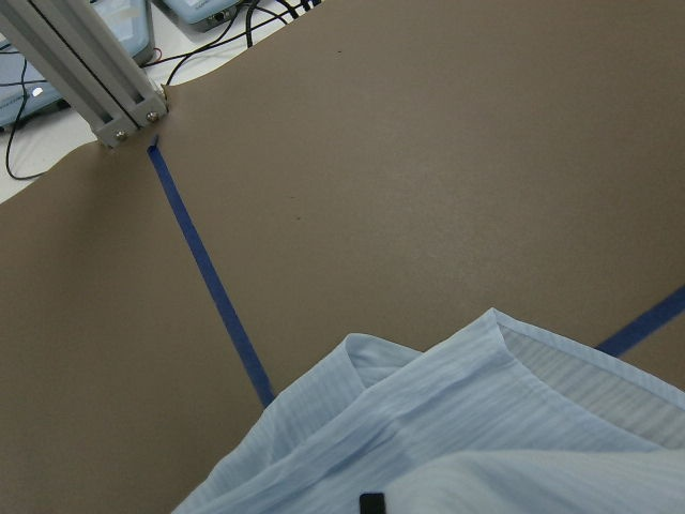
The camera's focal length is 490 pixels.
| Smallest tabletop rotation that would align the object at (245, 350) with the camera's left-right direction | 61° |
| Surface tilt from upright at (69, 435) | 90° |
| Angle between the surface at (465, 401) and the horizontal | 3° |
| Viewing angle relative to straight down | 35° |
